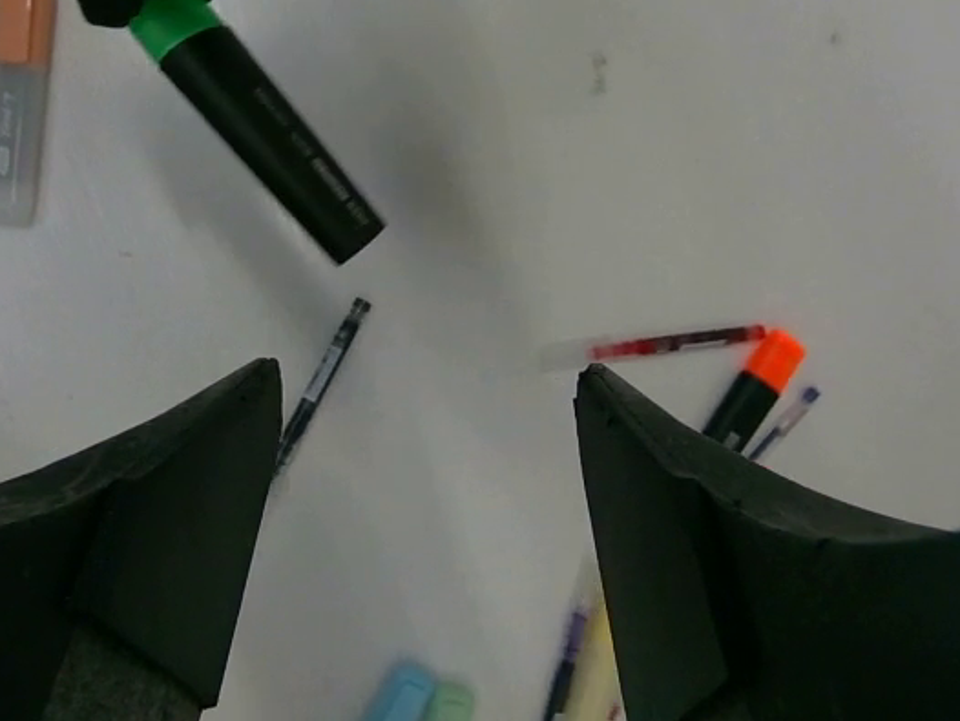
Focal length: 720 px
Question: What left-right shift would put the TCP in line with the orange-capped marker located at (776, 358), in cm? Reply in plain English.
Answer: Measured sideways from the fingers, the position of the orange-capped marker located at (776, 358) is 19.3 cm right.

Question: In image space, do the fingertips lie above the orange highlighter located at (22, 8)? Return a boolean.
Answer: False.

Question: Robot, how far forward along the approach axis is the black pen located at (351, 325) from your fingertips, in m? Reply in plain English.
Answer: Along the tool axis, the black pen located at (351, 325) sits beyond the tool tip by 0.140 m.

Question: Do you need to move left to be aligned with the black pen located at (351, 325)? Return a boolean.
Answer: True

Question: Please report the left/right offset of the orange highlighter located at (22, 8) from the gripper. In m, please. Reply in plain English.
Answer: Lining my fingers up with the orange highlighter located at (22, 8) takes a sideways move of 0.197 m left.

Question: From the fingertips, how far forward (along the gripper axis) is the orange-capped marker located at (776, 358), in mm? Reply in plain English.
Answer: Counting only the direction the gripper points, the orange-capped marker located at (776, 358) is ahead of the jaw tips by 156 mm.

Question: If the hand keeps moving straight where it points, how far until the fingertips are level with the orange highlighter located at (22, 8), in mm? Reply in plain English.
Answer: Along the tool axis, the orange highlighter located at (22, 8) sits beyond the tool tip by 229 mm.

